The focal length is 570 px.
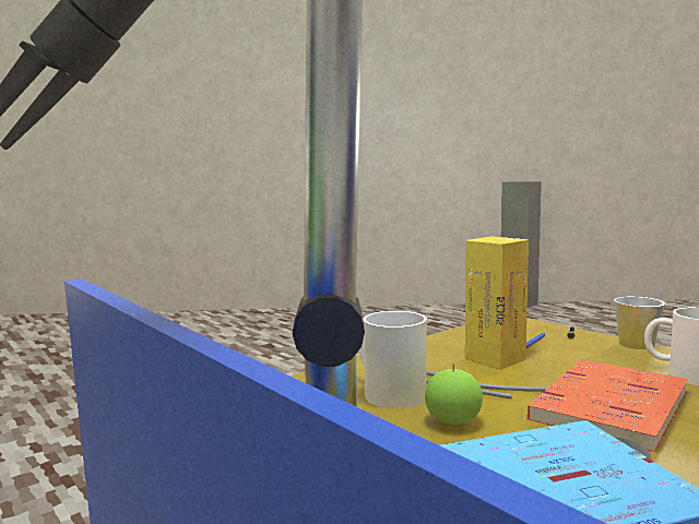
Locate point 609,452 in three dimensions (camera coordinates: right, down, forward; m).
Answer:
(0.238, 0.174, 0.520)

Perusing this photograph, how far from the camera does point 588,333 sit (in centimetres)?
108.7

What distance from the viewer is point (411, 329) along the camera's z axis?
0.755 meters

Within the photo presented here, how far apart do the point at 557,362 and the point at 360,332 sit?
48.4cm

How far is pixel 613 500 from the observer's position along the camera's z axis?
0.445m

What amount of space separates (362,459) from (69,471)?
1.886 metres

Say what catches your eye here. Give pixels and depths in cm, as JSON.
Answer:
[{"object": "mug", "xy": [680, 343], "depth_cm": 83.2}, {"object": "cup", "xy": [636, 320], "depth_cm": 97.3}, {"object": "box", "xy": [496, 300], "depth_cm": 89.4}]

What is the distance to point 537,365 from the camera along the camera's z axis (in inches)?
36.27

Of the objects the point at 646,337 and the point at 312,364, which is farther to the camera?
the point at 646,337

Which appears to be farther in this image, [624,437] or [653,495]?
[624,437]

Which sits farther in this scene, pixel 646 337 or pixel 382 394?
pixel 646 337

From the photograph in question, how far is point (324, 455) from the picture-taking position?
29.1 cm

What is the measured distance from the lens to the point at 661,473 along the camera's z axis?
1.584 feet

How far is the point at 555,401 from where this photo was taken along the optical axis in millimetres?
731

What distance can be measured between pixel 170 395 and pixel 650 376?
675mm

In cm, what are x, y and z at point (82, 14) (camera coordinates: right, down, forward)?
(-25.6, -23.7, 54.5)

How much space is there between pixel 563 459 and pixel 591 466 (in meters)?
0.024

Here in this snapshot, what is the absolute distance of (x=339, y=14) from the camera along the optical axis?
21.59 inches
